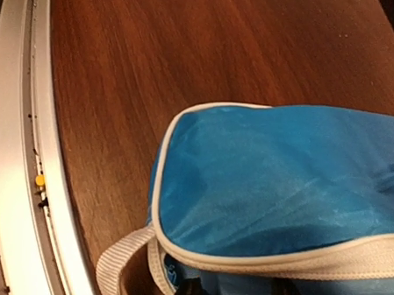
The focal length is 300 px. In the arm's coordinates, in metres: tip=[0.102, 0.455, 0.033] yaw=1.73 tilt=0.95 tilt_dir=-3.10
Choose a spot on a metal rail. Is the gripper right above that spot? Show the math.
Metal rail: at (8, 187)
Spot straight below the gripper: (236, 292)
Offset right in the image ≈ -0.106 m
Offset up in the image ≈ 0.036 m
Image right, in the arm's axes = (cos(yaw), sin(yaw)) = (cos(1.73), sin(1.73)) = (-0.159, 0.987)
Image up, in the arm's axes = (-sin(yaw), cos(yaw)) = (-0.987, -0.159)
Move = offset right · image right + offset up · image up = -0.106 · (-0.159, 0.987) + 0.036 · (-0.987, -0.159) = (-0.019, -0.110) m
New position = tip + move = (0.102, 0.455) + (-0.019, -0.110) = (0.083, 0.345) m
Length of the move = √((-0.019)² + (-0.110)²) = 0.112 m
Lined up (within 0.02 m)? 0.112 ≥ 0.02, so no
